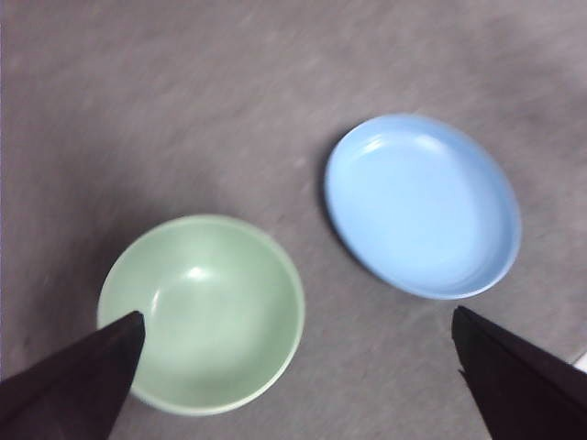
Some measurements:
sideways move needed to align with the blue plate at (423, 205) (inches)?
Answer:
Right 5 in
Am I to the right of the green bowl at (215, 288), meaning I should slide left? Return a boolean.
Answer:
True
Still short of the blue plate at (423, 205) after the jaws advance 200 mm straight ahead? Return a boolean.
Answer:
True
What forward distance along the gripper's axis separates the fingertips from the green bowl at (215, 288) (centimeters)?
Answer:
21 cm
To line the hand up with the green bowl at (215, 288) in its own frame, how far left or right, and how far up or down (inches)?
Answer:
Left 3 in, down 4 in
